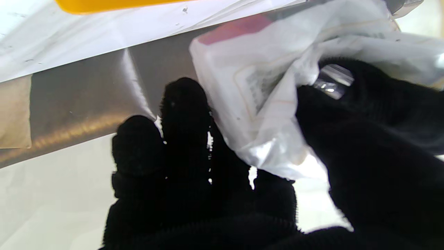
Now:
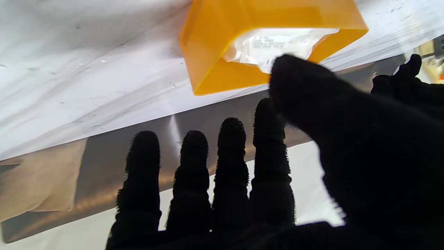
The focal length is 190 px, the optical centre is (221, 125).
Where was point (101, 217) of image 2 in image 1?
[62, 154]
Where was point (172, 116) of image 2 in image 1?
[126, 49]
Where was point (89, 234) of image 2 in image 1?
[52, 168]
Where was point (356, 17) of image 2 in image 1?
out of view
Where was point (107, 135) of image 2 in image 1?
[53, 72]
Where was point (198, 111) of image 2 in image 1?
[156, 45]
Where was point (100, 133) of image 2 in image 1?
[43, 69]
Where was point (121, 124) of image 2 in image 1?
[63, 59]
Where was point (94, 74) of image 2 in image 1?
out of view
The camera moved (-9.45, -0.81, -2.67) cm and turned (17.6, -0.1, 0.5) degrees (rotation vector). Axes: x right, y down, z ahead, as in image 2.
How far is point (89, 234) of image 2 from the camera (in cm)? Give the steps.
Same point in image 1: (52, 168)
Lens distortion: small
Corrected for the turn = (52, 168) rotated by (-17.6, 0.1, -0.5) degrees = (31, 238)
Parallax in x = 31 - 89 = -58 px
Pixels from centre = 31 - 221 = -190 px
Depth = (focal length * move right - pixels from centre * move ahead) / parallax = (190 * (-9.45) - (-190) * (-2.67)) / (-58) = (-1795.5 - 507.3) / (-58) = -2302.8 / (-58) = 39.7 cm
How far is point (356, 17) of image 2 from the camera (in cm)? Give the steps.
Same point in image 1: out of view, so can't triangulate
Estimated depth ~ 16.9 cm
